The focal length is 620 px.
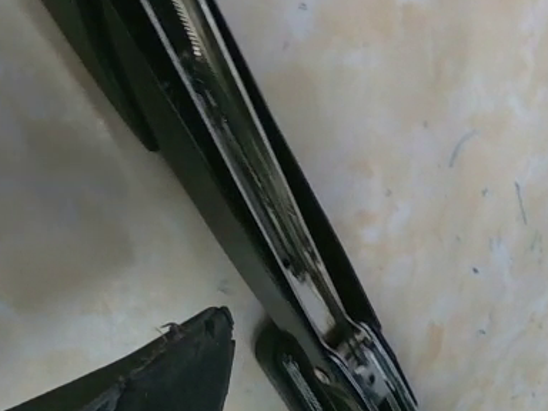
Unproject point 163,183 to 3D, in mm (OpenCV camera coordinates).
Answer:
(-28, -5, 170)

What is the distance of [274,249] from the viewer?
165 millimetres

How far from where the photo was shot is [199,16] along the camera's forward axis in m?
0.141

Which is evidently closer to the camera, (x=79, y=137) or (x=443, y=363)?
(x=79, y=137)

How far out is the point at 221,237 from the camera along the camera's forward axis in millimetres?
178

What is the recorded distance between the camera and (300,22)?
0.596ft

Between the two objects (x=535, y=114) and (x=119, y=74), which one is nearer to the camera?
(x=119, y=74)

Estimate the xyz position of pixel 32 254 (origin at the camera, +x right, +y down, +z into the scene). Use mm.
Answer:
(-55, 12, 157)

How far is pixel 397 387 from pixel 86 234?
108 millimetres

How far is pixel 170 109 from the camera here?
146 mm

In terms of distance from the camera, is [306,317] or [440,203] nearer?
[306,317]

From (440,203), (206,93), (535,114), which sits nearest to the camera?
(206,93)

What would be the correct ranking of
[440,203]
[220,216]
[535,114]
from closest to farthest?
[220,216] < [440,203] < [535,114]

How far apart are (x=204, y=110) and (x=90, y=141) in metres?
0.031

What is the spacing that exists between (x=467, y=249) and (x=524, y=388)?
11.2 cm

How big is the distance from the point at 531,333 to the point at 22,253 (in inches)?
9.58

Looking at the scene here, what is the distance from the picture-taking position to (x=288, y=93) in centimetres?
18.5

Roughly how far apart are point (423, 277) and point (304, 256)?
0.282ft

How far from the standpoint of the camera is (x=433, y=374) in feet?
0.844

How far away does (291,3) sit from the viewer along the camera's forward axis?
7.05 inches

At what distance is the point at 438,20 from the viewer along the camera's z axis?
8.32 inches

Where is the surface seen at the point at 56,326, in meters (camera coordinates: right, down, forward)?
(-0.052, 0.030, 0.164)

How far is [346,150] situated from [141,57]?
3.17 inches
